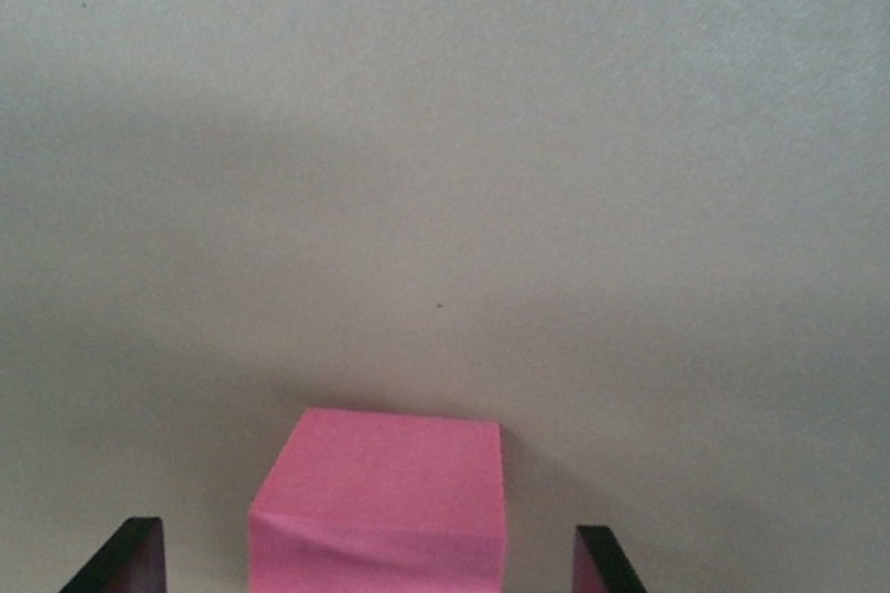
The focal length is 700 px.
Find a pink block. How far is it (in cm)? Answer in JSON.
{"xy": [378, 507], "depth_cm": 16.2}
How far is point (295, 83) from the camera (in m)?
0.186
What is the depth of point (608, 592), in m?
0.123
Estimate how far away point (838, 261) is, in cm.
18.8
